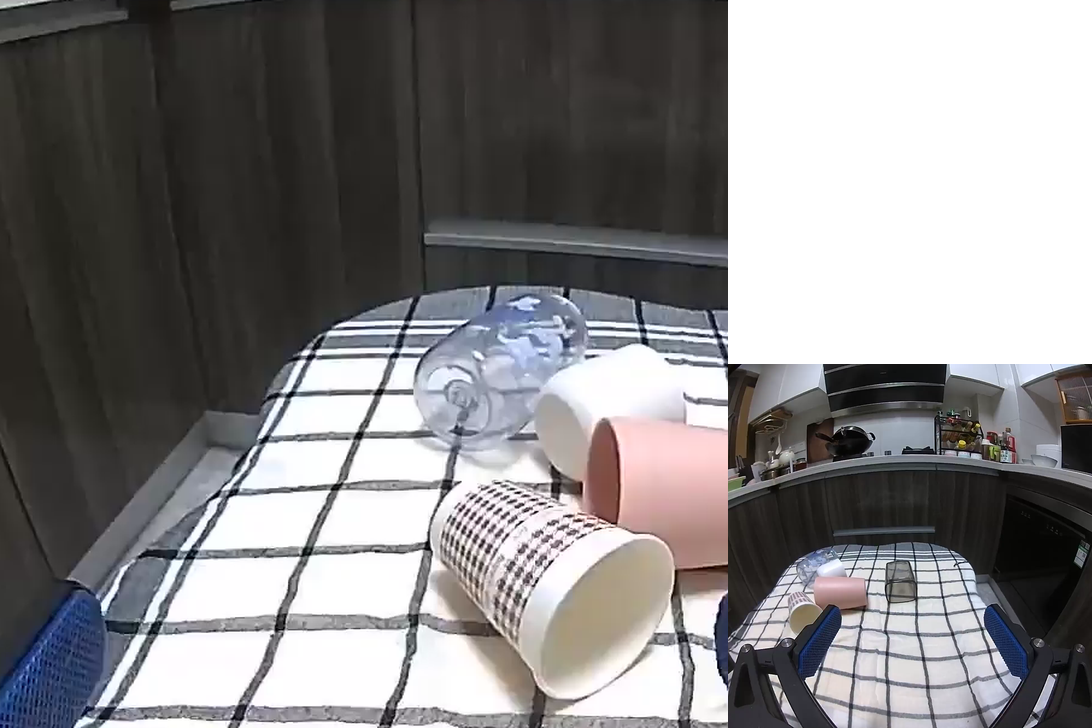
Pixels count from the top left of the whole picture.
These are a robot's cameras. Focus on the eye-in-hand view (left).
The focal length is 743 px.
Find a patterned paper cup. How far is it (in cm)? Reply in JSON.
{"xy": [545, 584], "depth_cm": 25.5}
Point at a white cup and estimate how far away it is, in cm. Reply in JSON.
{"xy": [604, 391], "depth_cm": 37.4}
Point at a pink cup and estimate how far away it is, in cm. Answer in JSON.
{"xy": [702, 490], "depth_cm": 29.6}
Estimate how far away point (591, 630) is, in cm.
26.9
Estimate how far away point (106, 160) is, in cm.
87.7
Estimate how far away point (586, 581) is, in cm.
25.3
